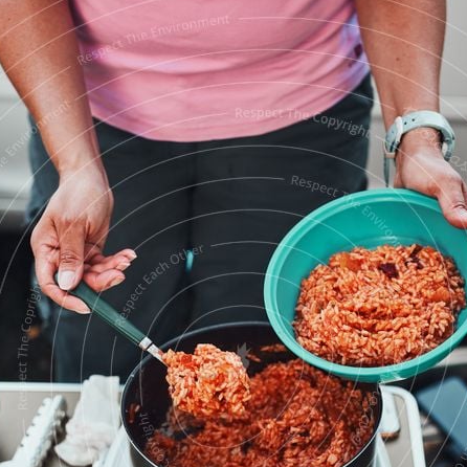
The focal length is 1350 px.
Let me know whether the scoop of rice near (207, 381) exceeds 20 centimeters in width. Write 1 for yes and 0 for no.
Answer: 0
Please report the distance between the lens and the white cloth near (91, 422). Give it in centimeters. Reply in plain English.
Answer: From the lens, the white cloth near (91, 422) is about 136 centimeters away.
